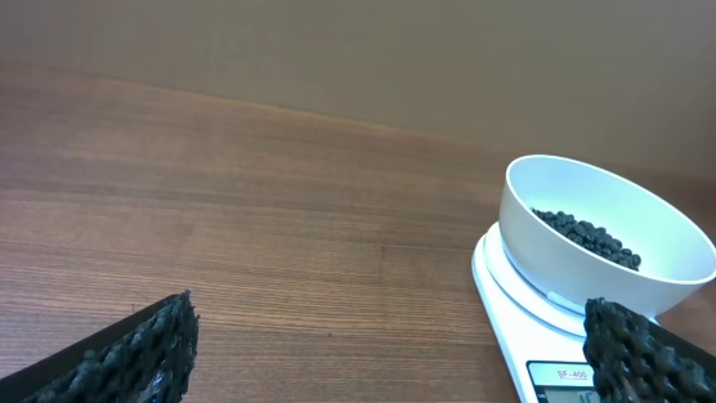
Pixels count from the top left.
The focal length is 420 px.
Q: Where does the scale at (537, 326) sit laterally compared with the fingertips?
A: Right by 10.3 cm.
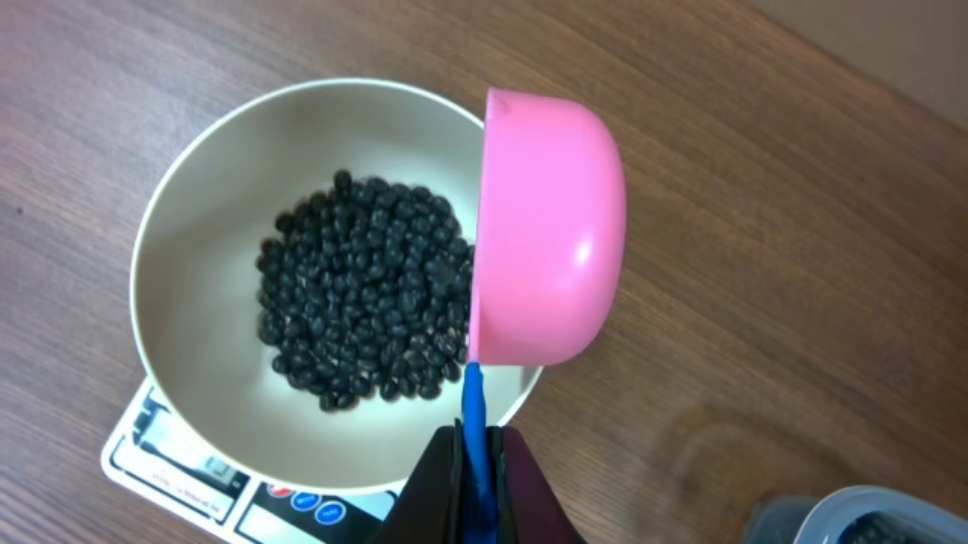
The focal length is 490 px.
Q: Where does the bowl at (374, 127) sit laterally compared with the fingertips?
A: Left by 5.2 cm.
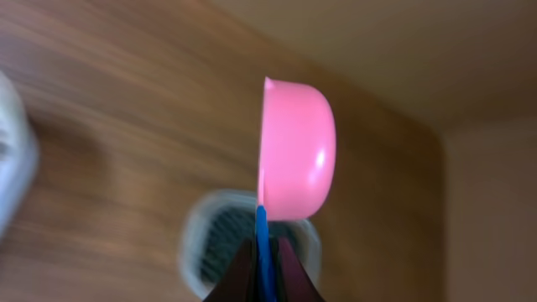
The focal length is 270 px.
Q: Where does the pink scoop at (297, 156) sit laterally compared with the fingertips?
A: Right by 1.2 cm.
